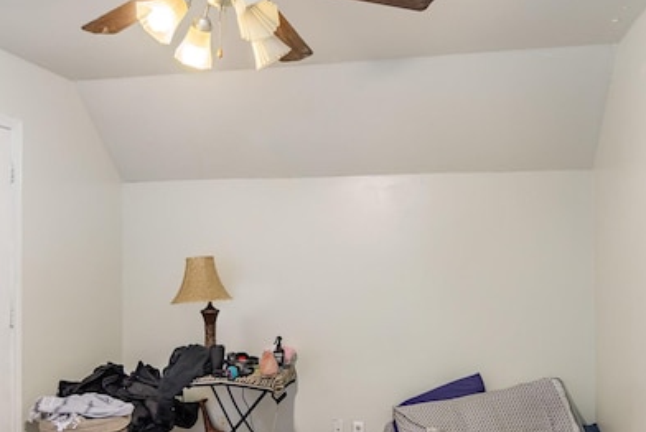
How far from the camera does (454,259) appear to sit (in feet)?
10.3

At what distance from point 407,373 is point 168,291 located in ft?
5.55

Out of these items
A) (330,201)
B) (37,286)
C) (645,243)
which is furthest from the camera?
(330,201)

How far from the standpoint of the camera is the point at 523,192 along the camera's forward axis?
3.11m

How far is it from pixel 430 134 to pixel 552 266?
1069 millimetres

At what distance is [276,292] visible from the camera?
132 inches

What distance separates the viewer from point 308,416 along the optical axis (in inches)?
127

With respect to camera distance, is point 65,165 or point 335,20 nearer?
point 335,20

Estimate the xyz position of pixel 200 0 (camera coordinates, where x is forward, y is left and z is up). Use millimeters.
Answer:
(2137, 475, 830)

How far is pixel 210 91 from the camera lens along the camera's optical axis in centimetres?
307

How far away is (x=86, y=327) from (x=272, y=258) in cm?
122

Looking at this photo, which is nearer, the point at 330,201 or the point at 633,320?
the point at 633,320

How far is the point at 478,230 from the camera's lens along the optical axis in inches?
124

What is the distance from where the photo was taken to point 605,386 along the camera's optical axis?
2695mm

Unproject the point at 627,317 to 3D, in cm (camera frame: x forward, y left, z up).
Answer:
(239, -146, -49)

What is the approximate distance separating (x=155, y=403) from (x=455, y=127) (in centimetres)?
230

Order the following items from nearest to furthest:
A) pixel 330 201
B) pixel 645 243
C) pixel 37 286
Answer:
pixel 645 243 → pixel 37 286 → pixel 330 201

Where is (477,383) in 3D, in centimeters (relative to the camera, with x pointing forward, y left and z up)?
(295, -91, -99)

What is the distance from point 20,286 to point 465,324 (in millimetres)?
2483

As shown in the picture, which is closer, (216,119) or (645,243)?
(645,243)

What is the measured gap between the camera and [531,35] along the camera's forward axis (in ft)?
8.02

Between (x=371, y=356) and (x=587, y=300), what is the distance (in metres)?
1.33

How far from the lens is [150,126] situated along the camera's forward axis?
3303 mm
